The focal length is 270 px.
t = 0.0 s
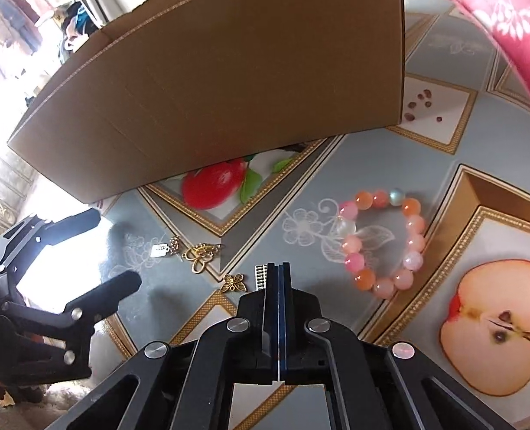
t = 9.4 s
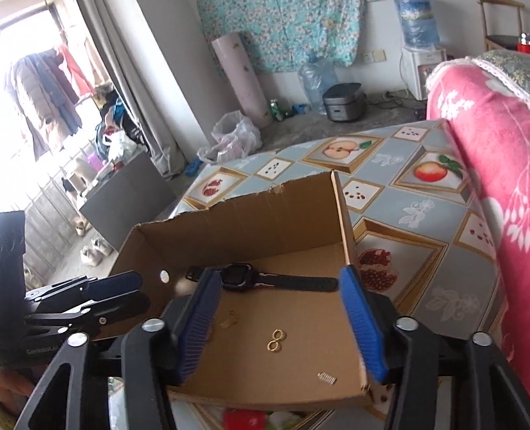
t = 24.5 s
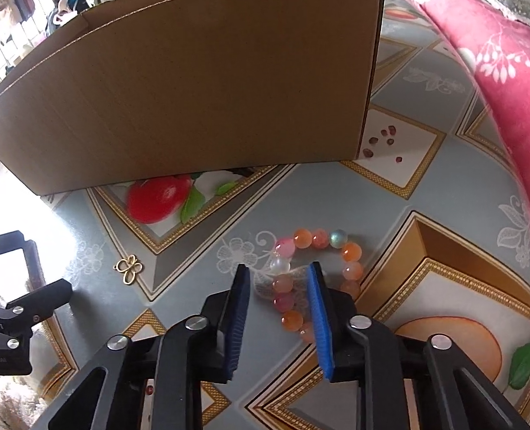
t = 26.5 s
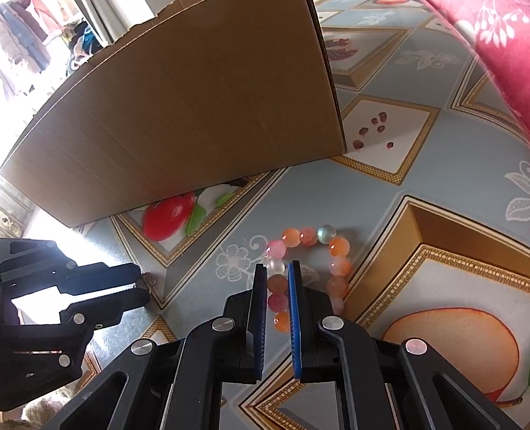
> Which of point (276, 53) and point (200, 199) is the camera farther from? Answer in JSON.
{"estimate": "point (200, 199)"}
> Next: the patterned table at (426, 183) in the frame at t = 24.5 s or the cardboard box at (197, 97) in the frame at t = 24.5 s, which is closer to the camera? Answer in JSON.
{"estimate": "cardboard box"}
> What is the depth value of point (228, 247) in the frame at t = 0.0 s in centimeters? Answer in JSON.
{"estimate_cm": 15.4}
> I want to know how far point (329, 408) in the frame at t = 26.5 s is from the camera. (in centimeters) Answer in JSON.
{"estimate_cm": 8.9}
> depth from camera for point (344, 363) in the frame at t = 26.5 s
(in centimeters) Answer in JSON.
{"estimate_cm": 6.2}
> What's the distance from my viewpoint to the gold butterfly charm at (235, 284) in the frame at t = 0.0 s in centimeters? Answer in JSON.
{"estimate_cm": 14.2}
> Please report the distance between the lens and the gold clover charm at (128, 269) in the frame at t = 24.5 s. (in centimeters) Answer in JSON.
{"estimate_cm": 14.5}
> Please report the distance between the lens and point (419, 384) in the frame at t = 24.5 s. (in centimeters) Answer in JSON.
{"estimate_cm": 5.8}
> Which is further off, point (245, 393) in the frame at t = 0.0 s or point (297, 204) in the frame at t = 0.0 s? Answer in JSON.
{"estimate": "point (297, 204) in the frame at t = 0.0 s"}
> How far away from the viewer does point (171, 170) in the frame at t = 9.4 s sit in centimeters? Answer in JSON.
{"estimate_cm": 192.5}
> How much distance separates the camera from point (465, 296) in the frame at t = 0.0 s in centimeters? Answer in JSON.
{"estimate_cm": 9.3}
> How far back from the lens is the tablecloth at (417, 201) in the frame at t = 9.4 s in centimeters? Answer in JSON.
{"estimate_cm": 33.0}
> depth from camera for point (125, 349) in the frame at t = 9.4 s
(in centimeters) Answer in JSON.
{"estimate_cm": 6.4}
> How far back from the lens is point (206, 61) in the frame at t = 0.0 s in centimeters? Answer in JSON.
{"estimate_cm": 11.0}
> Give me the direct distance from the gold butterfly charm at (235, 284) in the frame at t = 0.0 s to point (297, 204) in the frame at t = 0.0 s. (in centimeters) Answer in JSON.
{"estimate_cm": 5.7}
